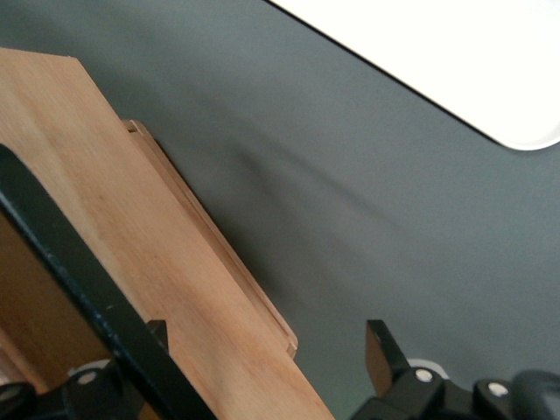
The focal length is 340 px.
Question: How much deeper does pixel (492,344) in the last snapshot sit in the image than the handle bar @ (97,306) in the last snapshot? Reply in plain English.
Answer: Pixel (492,344) in the last snapshot sits deeper in the scene than the handle bar @ (97,306) in the last snapshot, by 25.5 cm.

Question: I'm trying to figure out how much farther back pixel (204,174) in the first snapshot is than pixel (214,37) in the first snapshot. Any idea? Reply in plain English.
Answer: Relative to the camera, pixel (204,174) in the first snapshot is deeper than pixel (214,37) in the first snapshot by 5.7 cm.

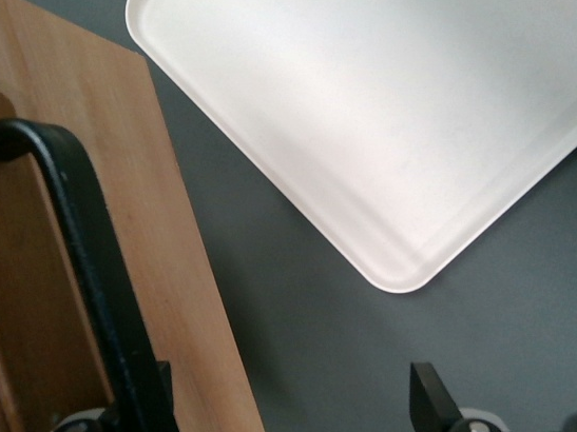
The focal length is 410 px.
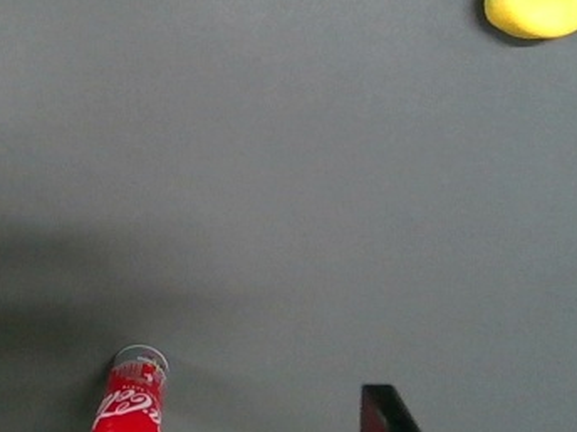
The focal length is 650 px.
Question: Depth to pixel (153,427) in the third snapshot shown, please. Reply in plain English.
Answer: Looking through the camera, pixel (153,427) in the third snapshot shown is about 49.6 cm away.

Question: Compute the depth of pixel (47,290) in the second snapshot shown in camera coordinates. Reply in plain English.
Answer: Pixel (47,290) in the second snapshot shown appears at a camera distance of 12.8 cm.

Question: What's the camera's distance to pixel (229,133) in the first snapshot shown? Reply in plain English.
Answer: Measured from the camera, pixel (229,133) in the first snapshot shown is 37.1 cm away.

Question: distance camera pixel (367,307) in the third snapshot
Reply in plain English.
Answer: The z-distance from the camera to pixel (367,307) in the third snapshot is 61.2 cm.

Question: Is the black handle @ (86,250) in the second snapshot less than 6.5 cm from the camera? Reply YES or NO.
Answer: NO

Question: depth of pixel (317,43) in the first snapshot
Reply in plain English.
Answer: The distance from the camera to pixel (317,43) in the first snapshot is 31.4 cm.

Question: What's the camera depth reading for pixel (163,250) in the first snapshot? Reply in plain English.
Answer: The camera sees pixel (163,250) in the first snapshot at a depth of 17.8 cm.

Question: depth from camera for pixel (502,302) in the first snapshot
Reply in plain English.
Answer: Measured from the camera, pixel (502,302) in the first snapshot is 33.7 cm away.

